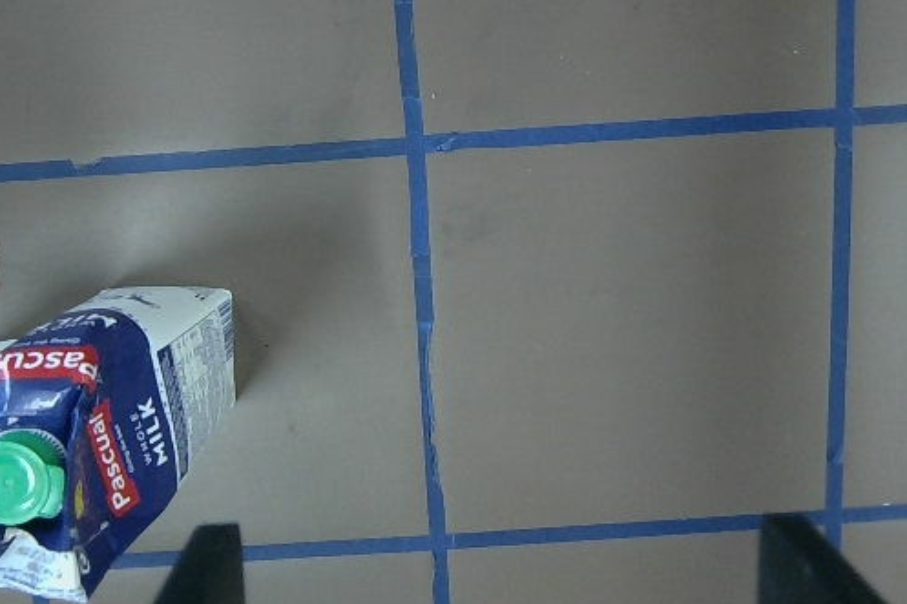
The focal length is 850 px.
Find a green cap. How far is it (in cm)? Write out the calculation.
Pixel: (17, 473)
Opposite edges: (18, 431), (18, 524)
Span in the image = 524 - 431 = 93 px
Physical span: about 3.2 cm
Depth = focal length * physical span / span in the image = 850 * 3.2 / 93 = 29.2 cm
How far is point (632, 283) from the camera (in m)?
0.480
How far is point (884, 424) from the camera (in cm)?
49.7
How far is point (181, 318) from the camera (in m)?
0.415
